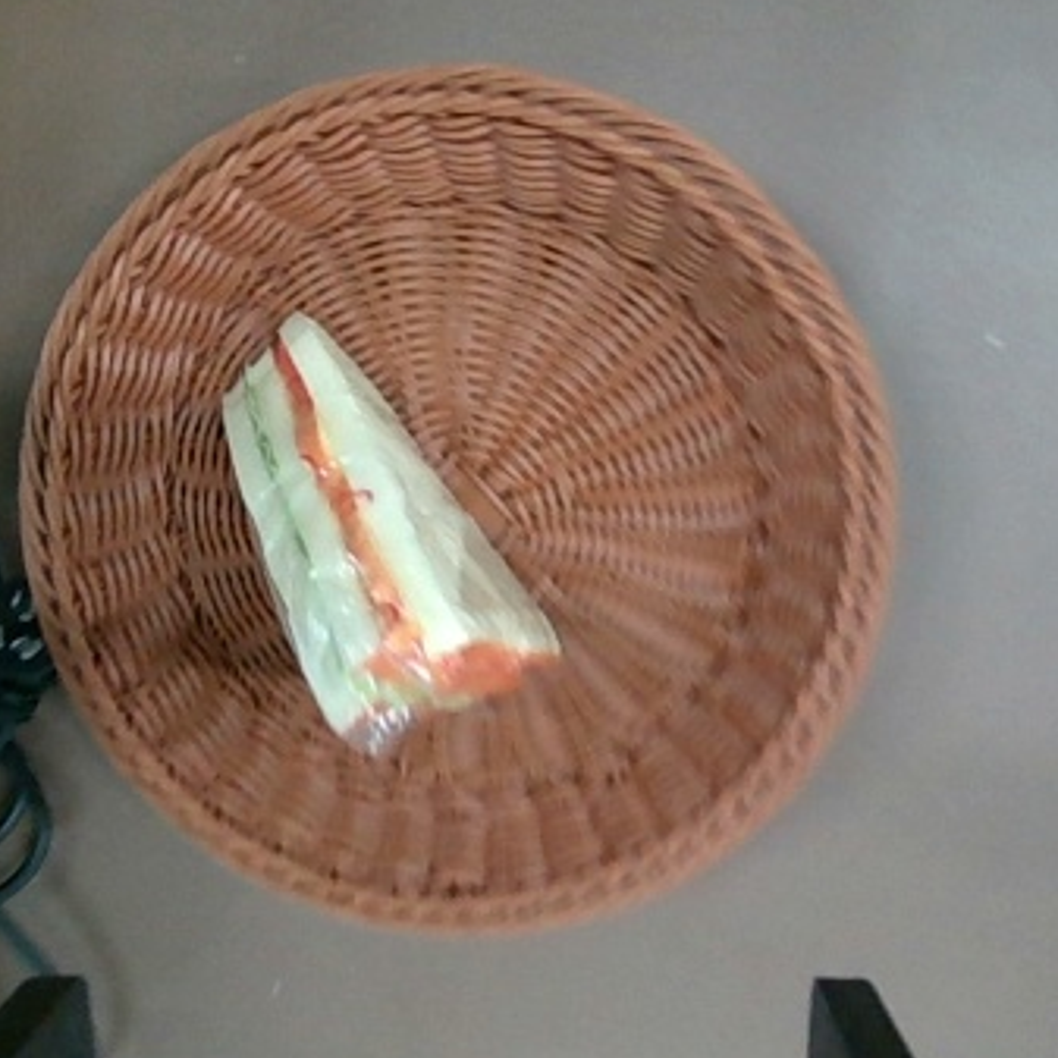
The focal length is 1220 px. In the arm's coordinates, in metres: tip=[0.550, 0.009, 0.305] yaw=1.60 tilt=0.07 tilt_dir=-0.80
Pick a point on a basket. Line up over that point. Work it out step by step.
Basket: pixel (767, 437)
Where the gripper would land: (551, 583)
Gap right in the picture ≈ 0.077 m
Gap up in the picture ≈ 0.053 m
Picture right, in the arm's axes = (cos(yaw), sin(yaw)) = (cos(1.60), sin(1.60)) = (-0.029, 1.000)
Picture up, in the arm's axes = (-sin(yaw), cos(yaw)) = (-1.000, -0.029)
Move = gap right * picture right + gap up * picture up = 0.077 * (-0.029, 1.000) + 0.053 * (-1.000, -0.029) = (-0.055, 0.075) m
Target = tip + move = (0.550, 0.009) + (-0.055, 0.075) = (0.495, 0.084) m
Distance to move = sqrt((-0.055)^2 + 0.075^2) = 0.093 m
Lined up to begin with (within 0.02 m)? 0.093 >= 0.02, so no
